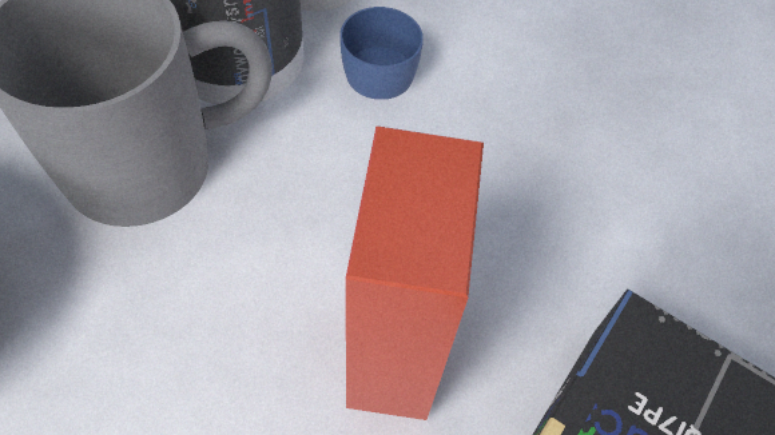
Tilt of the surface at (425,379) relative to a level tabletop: 90°
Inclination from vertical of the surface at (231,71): 0°
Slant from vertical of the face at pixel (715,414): 90°
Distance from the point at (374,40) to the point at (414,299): 22.5 cm
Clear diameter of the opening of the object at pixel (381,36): 3.9 cm
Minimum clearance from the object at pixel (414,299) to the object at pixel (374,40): 10.8 cm
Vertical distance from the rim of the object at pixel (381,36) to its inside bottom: 2.5 cm
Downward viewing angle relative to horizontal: 58°
